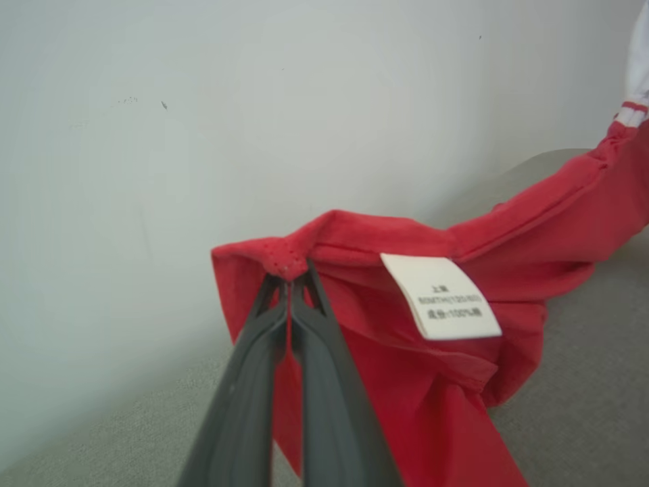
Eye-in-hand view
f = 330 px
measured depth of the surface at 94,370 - 15 in
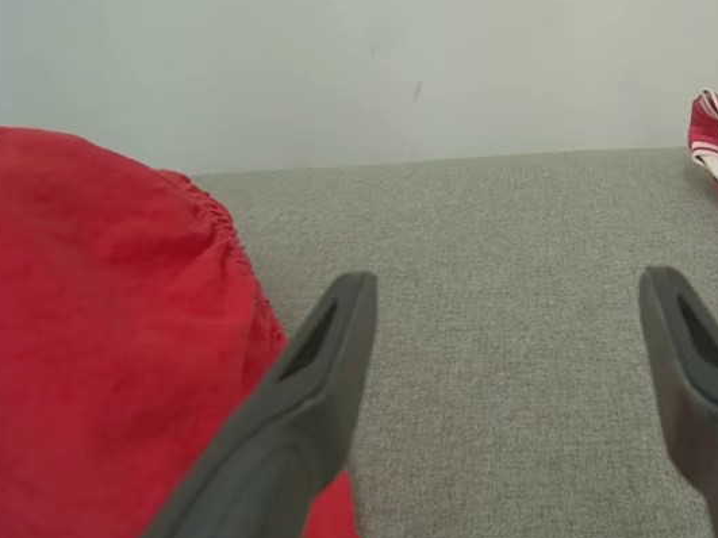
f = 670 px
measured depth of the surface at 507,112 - 21 in
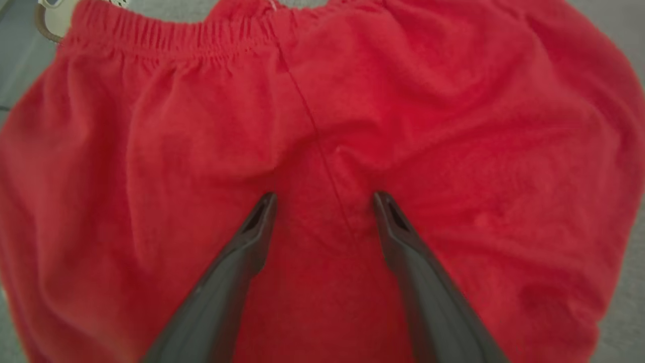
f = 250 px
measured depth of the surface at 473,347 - 2 in
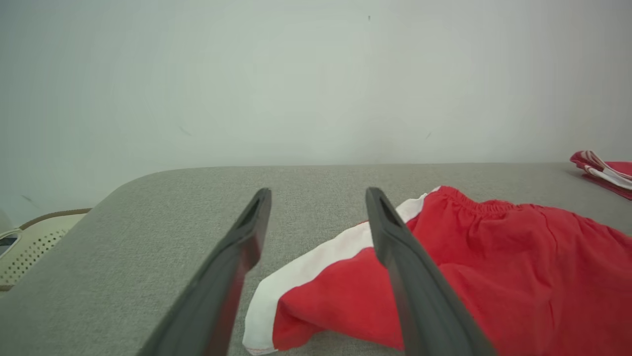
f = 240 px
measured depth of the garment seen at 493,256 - 8 in
